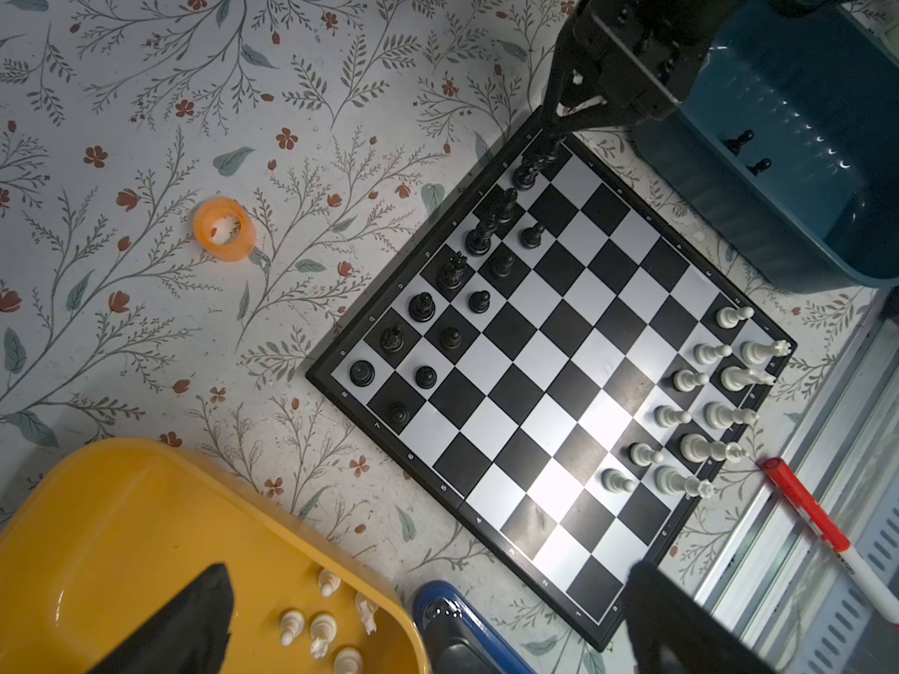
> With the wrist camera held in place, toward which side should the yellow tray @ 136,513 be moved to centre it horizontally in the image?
right
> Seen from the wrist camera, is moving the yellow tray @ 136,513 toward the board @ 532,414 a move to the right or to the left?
right
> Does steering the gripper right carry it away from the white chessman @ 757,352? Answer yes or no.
no
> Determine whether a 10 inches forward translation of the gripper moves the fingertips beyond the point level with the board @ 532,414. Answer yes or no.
yes
